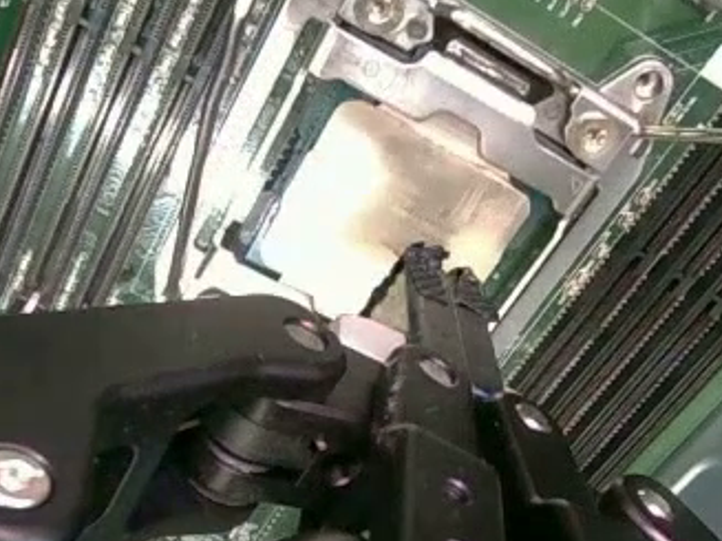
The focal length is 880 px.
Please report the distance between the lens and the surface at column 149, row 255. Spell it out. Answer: eighteen centimetres
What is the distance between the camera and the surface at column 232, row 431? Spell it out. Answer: eleven centimetres
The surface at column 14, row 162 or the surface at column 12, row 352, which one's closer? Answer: the surface at column 12, row 352
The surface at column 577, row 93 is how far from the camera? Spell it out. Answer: seventeen centimetres
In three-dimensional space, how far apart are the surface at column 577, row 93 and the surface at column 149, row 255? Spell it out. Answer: nine centimetres
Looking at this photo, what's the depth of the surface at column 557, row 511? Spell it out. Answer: ten centimetres
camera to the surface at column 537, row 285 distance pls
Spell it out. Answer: eighteen centimetres
